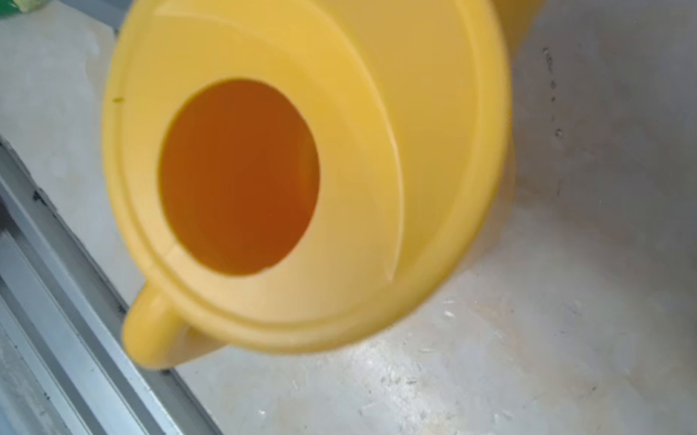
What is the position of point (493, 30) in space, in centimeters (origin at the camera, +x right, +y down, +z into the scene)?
(2.6, -3.1, 8.7)

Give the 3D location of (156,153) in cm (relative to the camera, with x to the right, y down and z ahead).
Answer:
(-4.2, -1.3, 11.4)

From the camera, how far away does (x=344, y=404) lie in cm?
23.5

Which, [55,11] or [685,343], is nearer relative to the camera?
[685,343]

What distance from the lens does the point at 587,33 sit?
0.19m

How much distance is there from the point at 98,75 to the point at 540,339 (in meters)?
0.27

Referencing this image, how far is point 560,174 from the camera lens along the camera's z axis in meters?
0.20

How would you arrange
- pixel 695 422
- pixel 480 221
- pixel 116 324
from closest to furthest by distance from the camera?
pixel 480 221, pixel 695 422, pixel 116 324

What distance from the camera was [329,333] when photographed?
0.335ft

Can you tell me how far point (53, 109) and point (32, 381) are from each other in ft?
0.49

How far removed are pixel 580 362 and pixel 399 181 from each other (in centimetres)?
14.2

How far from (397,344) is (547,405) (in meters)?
0.07

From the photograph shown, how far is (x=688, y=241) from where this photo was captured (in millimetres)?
177

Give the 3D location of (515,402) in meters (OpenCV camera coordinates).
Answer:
(0.069, 0.070, 0.204)

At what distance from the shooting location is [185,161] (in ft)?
0.38

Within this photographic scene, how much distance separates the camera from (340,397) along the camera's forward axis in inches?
9.29

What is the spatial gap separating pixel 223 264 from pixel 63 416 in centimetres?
24.6

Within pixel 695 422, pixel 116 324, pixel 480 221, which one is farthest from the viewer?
pixel 116 324

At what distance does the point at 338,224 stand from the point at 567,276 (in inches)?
5.24

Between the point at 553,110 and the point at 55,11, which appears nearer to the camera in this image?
the point at 553,110

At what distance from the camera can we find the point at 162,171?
114 mm

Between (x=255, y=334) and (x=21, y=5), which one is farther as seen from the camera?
(x=21, y=5)

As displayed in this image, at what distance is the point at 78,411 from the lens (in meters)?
0.29
